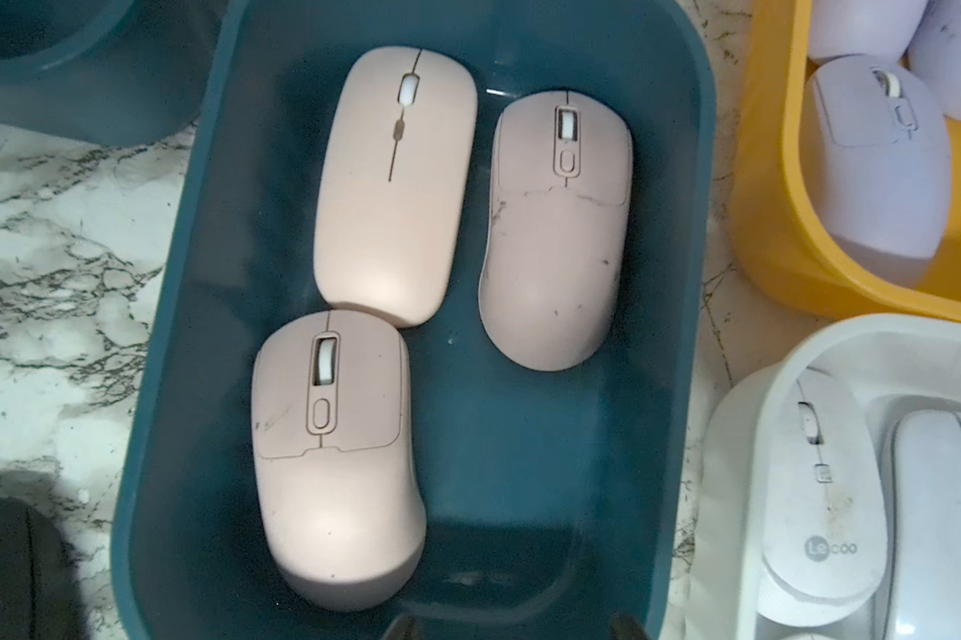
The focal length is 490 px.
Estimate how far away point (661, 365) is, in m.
0.168
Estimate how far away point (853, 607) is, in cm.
19.2
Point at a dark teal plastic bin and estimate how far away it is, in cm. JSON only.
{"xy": [548, 458], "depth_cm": 21.8}
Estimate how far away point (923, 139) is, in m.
0.203
